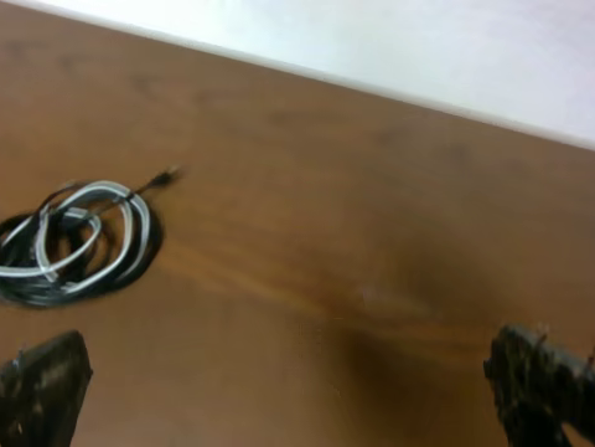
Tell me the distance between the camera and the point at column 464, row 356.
0.359 m from the camera.
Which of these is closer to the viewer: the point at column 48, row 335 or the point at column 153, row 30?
The point at column 48, row 335.
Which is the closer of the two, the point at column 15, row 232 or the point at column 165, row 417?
The nearer one is the point at column 165, row 417.
